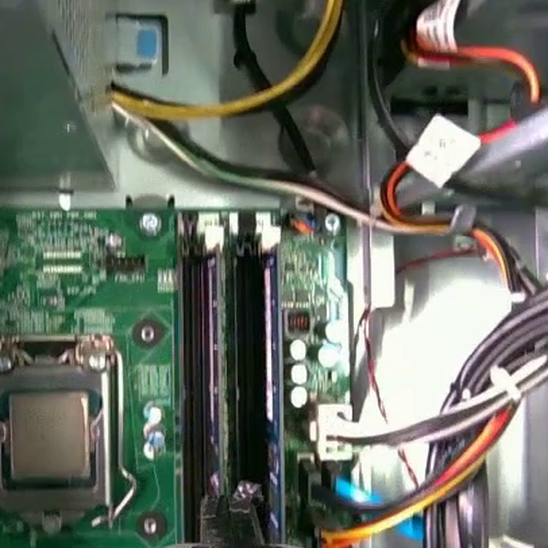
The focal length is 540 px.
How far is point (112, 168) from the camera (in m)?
0.199
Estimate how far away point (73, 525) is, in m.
0.207
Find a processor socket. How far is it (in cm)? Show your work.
Location: (50, 437)
Edge pixels: (48, 392), (51, 481)
Span in pixels = sqrt((51 - 48)**2 + (481 - 392)**2) = 89 px
Actual span ~ 3.4 cm
Depth = focal length * actual span / span in pixels = 540 * 3.4 / 89 = 20.6 cm
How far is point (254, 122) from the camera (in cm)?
22.5
